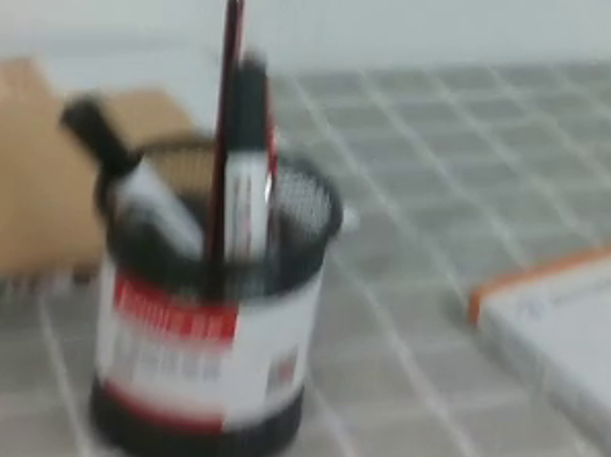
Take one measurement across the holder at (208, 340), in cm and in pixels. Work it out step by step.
Physical span: about 7.8 cm
Edges: (99, 311), (315, 315)
Apparent span = sqrt((315 - 99)^2 + (315 - 311)^2) = 216 px
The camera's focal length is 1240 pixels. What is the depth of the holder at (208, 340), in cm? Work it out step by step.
Depth = focal length * physical span / apparent span = 1240 * 7.8 / 216 = 44.8 cm
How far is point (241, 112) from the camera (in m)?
0.425
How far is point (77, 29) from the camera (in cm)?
72.4
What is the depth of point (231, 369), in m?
0.437
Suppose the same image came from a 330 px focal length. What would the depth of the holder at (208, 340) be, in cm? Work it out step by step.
Depth = focal length * physical span / apparent span = 330 * 7.8 / 216 = 11.9 cm
